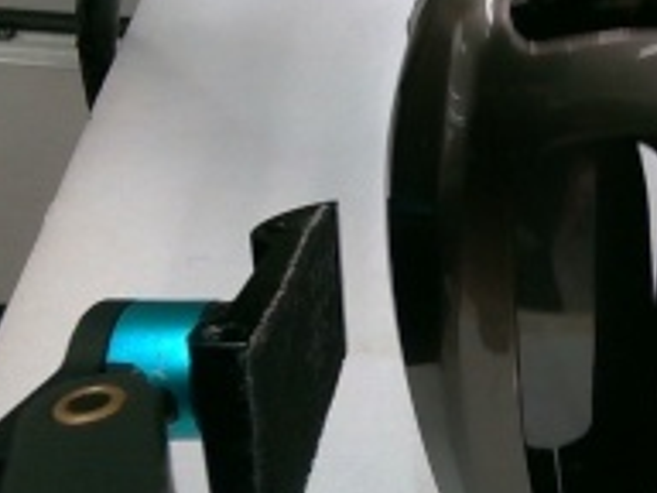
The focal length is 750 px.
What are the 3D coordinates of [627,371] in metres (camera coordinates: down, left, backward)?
(0.015, -0.035, -0.083)

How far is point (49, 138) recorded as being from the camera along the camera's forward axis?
136.8 centimetres

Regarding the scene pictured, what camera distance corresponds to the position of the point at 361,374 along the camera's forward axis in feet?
0.83

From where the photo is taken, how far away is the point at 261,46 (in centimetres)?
38.7

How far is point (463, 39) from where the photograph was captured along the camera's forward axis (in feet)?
0.23

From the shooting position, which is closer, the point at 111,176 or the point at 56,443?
the point at 56,443

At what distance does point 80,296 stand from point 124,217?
40 millimetres

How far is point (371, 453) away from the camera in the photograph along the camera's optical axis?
233 millimetres

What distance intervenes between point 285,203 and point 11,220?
1036 mm

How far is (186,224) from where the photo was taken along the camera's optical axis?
1.000 feet

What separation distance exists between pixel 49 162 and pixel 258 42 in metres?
1.03

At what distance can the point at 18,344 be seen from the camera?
0.890 feet

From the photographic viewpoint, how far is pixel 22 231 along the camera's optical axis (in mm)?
1222

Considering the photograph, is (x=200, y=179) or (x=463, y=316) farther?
(x=200, y=179)

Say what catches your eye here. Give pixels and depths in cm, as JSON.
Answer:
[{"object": "dark glossy oval clasp", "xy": [487, 244], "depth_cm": 8.6}]

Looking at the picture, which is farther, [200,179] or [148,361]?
[200,179]

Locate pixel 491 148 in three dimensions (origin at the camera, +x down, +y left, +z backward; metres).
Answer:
(-0.011, -0.018, -0.080)

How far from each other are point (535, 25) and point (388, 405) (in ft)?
0.61
